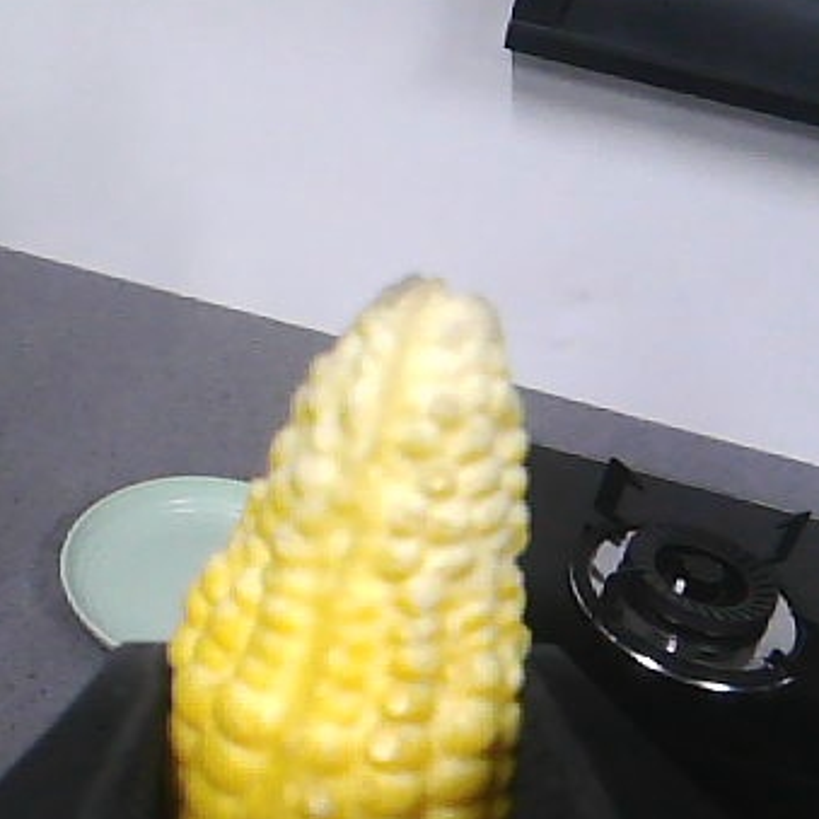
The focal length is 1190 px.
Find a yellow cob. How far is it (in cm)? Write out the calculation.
Position in the image: (351, 641)
Opposite edges: (172, 659), (520, 677)
Size in pixels = sqrt((520 - 172)^2 + (677 - 659)^2) = 348 px
Real size: about 3.3 cm
Distance from the camera = focal length * real size / size in pixels = 1190 * 3.3 / 348 = 11.3 cm
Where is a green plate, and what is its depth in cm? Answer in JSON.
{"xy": [146, 537], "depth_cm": 82.2}
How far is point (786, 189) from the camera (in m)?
0.98
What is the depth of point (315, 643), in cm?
10.5
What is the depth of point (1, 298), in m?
1.07
